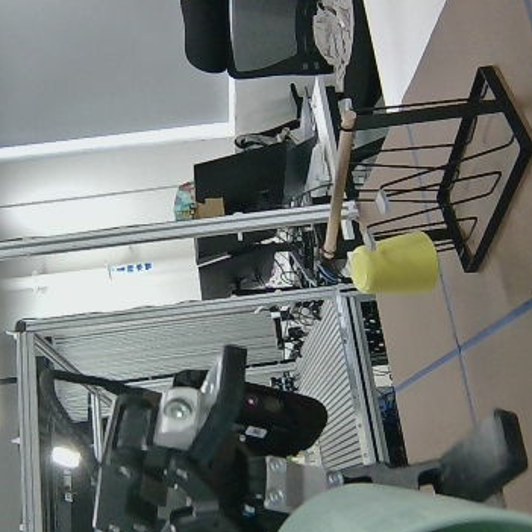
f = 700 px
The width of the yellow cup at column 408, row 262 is 65 millimeters.
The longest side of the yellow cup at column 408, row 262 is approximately 100 millimeters.
